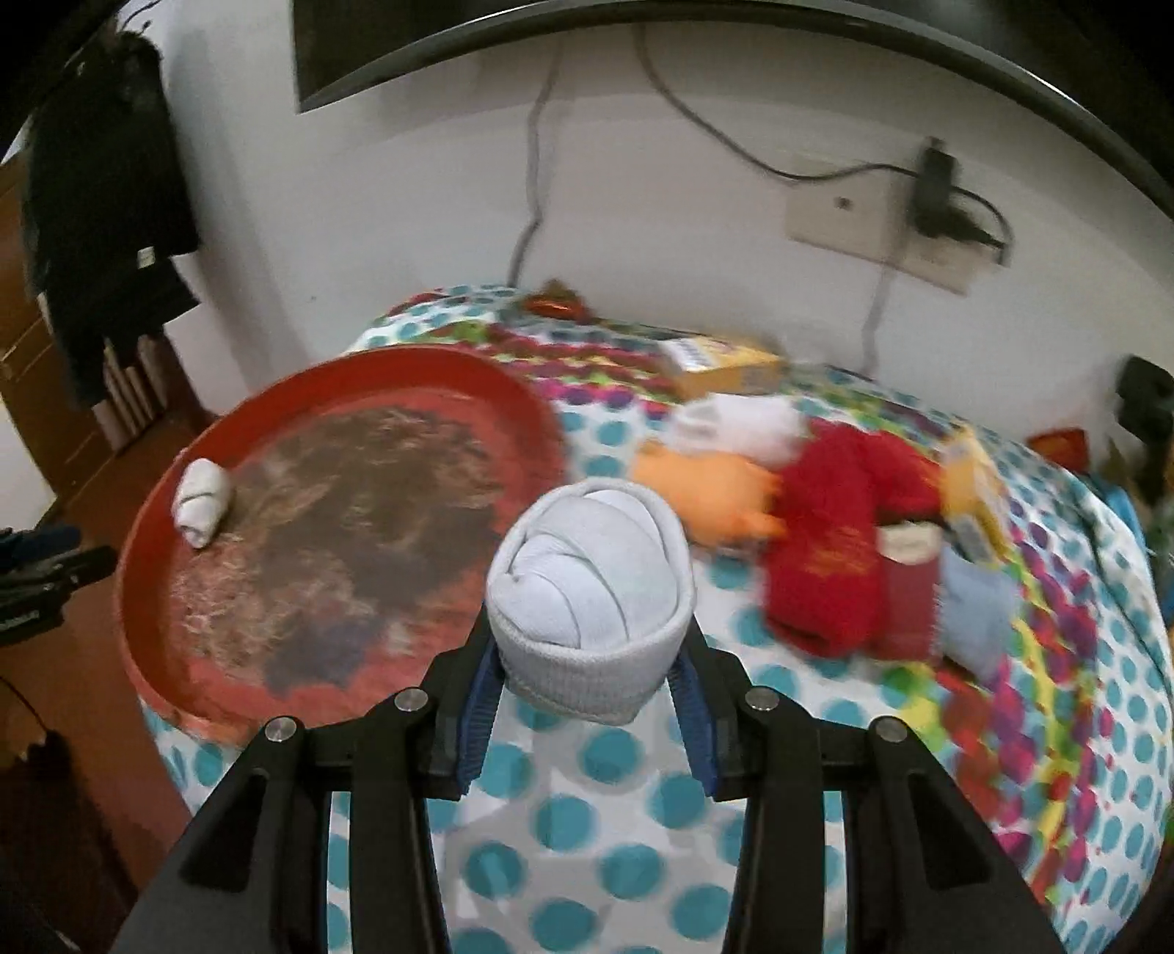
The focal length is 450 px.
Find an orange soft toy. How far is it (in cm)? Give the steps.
Position in the image: (719, 494)
Opposite edges: (699, 543), (714, 452)
Span in the image = √((714 − 699)² + (543 − 452)²) = 92 px
Physical span ≈ 4.6 cm
Depth = focal length × physical span ÷ span in the image = 450 × 4.6 ÷ 92 = 22.5 cm
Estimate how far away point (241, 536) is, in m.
0.24
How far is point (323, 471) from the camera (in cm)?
28.8
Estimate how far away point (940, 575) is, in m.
0.15
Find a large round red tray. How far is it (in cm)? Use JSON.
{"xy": [368, 379], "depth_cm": 35.1}
